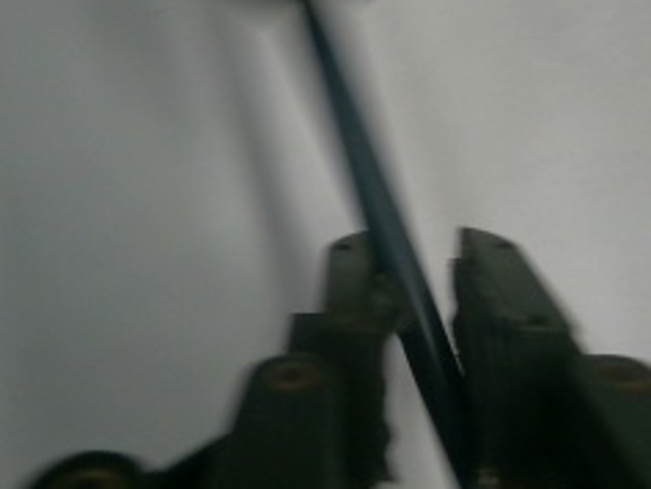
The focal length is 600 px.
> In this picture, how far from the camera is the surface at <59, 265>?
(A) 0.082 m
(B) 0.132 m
B
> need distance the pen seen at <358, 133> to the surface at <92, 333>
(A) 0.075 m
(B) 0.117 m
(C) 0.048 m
A
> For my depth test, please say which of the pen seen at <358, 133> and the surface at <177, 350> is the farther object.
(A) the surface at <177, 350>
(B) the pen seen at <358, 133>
A
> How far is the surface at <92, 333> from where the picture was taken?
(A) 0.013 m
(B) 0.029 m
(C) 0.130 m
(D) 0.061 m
C
